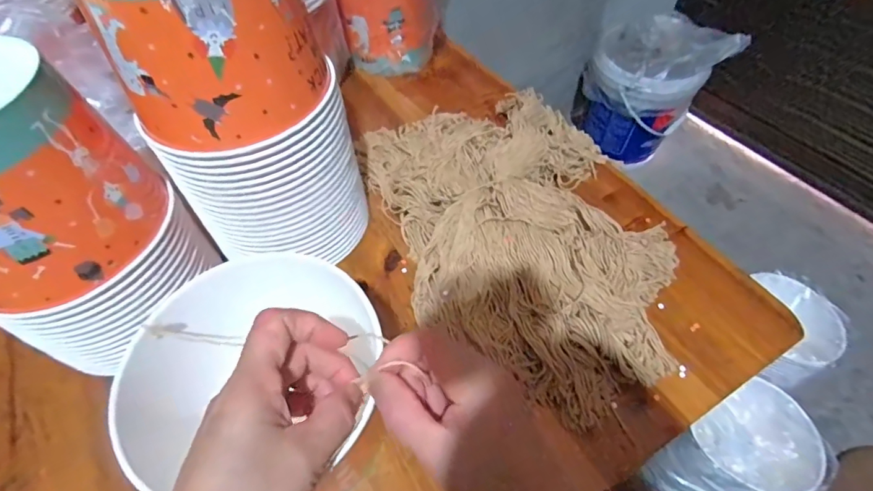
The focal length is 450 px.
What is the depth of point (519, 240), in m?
0.454
